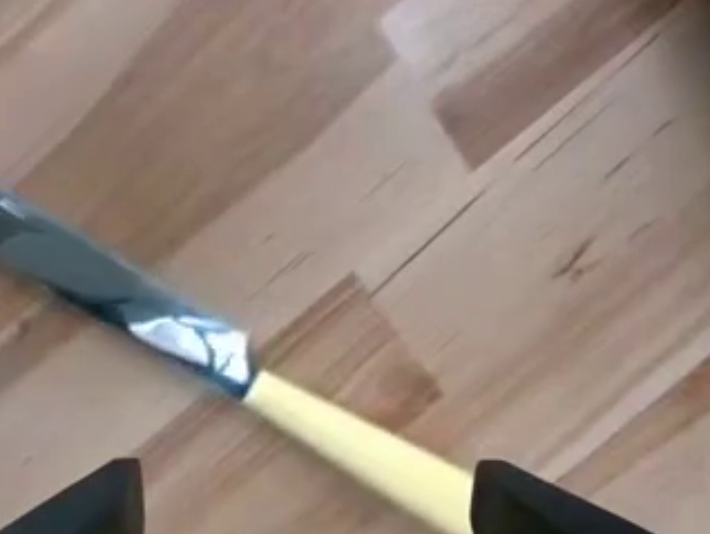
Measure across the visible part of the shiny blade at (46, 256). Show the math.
Physical size: about 1.5 cm
Endpoints: (35, 278), (66, 223)
Size in the image = sqrt((66 - 35)^2 + (278 - 223)^2) = 63 px
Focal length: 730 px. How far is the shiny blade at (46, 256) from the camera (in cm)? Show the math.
Distance = focal length * physical size / size in the image = 730 * 1.5 / 63 = 17.4 cm
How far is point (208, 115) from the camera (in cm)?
17.1
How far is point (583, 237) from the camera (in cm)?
19.5
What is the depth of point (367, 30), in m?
0.173
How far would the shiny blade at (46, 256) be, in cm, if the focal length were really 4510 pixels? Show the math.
Distance = focal length * physical size / size in the image = 4510 * 1.5 / 63 = 107.4 cm
